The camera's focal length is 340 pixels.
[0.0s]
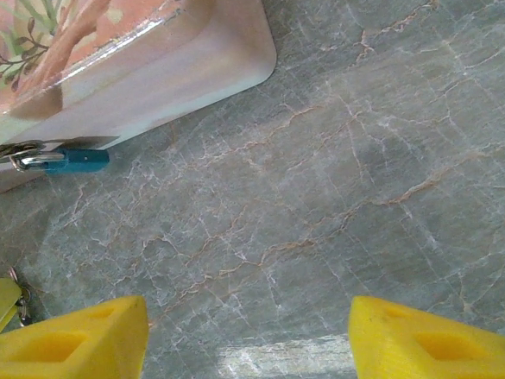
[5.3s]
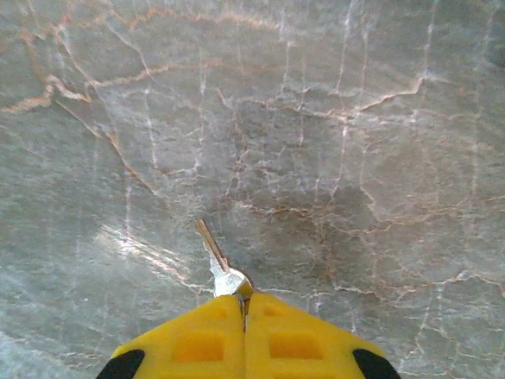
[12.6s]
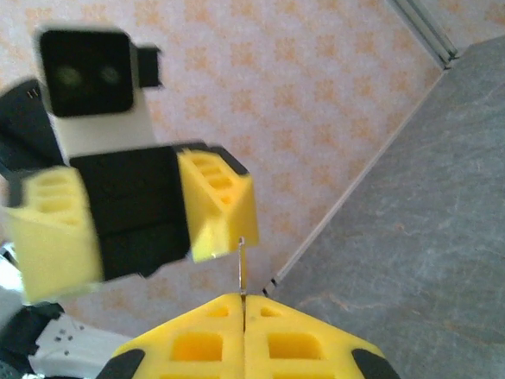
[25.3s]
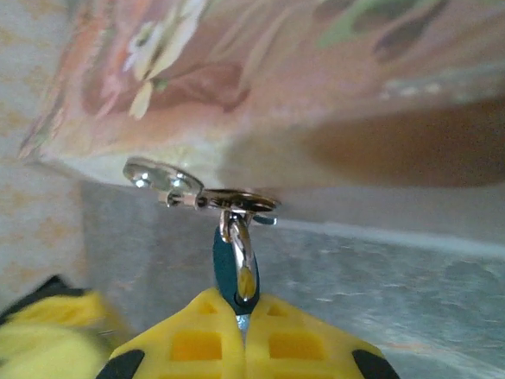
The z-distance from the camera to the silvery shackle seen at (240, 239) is 0.08 m.
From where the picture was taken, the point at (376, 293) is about 0.19 m away.
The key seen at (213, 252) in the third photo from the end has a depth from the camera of 0.11 m.
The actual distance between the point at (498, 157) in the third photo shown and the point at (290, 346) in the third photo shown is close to 0.52 m.
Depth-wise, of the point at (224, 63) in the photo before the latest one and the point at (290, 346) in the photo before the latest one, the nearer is the point at (290, 346) in the photo before the latest one.
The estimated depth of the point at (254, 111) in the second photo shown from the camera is 0.10 m.
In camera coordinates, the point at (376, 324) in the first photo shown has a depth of 0.08 m.
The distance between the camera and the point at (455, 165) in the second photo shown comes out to 0.10 m.
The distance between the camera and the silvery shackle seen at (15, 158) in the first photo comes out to 0.15 m.
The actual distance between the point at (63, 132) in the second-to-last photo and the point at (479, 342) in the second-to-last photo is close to 0.41 m.
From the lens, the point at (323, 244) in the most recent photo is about 0.21 m away.
